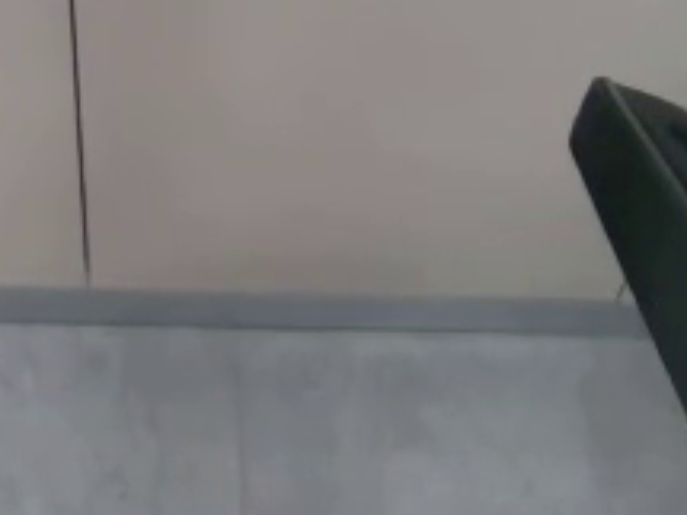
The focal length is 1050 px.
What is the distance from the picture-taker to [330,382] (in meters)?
0.92

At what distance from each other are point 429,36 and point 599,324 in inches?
16.23

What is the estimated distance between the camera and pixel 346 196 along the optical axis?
0.75 meters

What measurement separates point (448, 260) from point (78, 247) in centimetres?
27.5

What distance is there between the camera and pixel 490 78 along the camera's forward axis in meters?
0.68

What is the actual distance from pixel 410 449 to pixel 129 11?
1.482 feet

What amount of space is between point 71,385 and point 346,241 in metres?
0.28

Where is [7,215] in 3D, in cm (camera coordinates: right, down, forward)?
(-24.0, -2.9, 72.1)

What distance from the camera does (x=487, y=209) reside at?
77.4 centimetres

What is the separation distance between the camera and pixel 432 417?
0.91 m

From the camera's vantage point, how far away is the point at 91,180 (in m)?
0.71

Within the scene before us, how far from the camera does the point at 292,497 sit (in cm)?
84.6

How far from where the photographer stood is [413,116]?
2.277 ft

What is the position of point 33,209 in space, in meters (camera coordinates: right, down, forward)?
(-0.220, -0.033, 0.719)

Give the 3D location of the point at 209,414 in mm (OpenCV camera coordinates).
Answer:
(-115, 130, 884)

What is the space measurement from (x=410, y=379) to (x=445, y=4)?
0.40 metres

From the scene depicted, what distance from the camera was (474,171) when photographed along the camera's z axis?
0.74 metres

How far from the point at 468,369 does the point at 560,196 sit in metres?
0.23
